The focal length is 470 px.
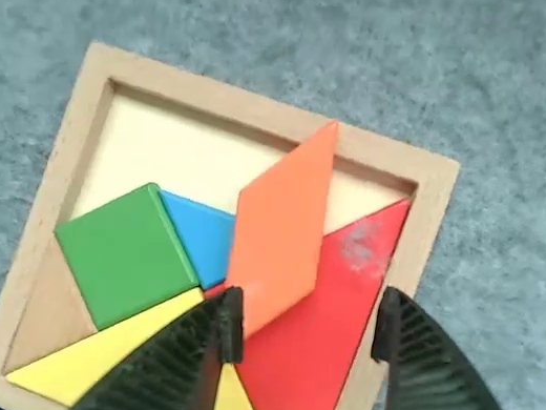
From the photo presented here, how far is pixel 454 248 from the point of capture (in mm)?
147

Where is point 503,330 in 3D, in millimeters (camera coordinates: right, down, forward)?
(71, 38, 144)

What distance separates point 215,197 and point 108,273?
40 millimetres

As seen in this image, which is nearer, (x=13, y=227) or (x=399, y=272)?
(x=399, y=272)

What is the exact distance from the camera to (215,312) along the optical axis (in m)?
0.113

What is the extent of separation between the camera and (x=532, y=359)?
143mm

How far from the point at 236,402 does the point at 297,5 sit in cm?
12.6

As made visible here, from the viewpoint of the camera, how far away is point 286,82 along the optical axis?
0.507 feet

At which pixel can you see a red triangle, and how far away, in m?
(335, 306), 0.140 m

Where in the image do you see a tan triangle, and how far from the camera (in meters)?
(43,319), 0.149 meters

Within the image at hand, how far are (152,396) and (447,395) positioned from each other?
53mm

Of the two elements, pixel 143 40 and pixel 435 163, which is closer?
pixel 435 163

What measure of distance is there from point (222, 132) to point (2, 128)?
7.6 centimetres

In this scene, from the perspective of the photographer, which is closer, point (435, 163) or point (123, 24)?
point (435, 163)

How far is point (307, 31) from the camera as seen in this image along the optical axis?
15.4 cm

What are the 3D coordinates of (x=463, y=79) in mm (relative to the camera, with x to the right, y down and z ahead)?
(60, -39, 149)

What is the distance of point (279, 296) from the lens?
0.418ft

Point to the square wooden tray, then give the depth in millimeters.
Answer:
[246,111], 146 millimeters

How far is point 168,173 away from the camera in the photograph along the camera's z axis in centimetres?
15.5

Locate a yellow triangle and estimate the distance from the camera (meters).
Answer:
[108, 354], 0.146 meters

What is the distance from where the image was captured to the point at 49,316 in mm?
149

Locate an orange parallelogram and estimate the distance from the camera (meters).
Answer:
(281, 229), 0.131 meters

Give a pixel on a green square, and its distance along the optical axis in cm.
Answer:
(124,254), 14.6 cm
